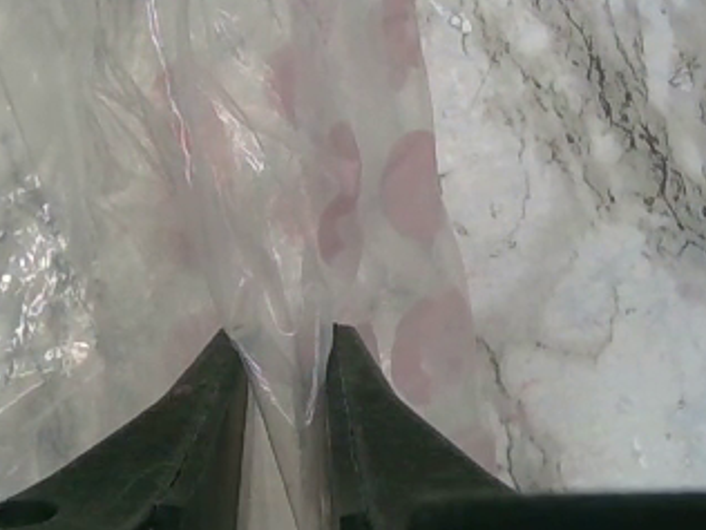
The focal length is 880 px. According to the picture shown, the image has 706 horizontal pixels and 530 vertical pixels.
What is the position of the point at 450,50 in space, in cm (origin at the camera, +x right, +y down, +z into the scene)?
(3.0, -6.7, 27.4)

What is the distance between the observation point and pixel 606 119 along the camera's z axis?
265mm

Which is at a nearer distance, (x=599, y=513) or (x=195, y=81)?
(x=599, y=513)

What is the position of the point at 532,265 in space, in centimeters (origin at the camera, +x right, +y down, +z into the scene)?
(5.3, 0.0, 26.2)

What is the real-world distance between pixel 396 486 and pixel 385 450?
10mm

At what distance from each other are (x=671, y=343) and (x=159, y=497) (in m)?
0.21

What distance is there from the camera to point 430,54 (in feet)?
0.90

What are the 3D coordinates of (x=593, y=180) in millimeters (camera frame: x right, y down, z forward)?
(72, -26, 264)

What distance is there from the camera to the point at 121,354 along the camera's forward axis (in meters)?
0.27

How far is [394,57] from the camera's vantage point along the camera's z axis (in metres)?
0.28

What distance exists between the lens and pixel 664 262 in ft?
0.85

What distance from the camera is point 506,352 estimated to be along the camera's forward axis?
0.26 meters

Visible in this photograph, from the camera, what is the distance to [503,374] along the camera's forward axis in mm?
259

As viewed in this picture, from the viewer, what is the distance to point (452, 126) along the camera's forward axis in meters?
0.27

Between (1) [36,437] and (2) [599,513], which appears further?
(1) [36,437]

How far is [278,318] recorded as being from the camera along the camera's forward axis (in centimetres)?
26.4

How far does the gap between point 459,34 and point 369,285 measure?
8.4 cm

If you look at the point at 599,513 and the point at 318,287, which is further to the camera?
the point at 318,287

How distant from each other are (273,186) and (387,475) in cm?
19.2

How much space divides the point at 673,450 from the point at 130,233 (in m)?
0.17

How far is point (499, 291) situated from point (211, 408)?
0.17m
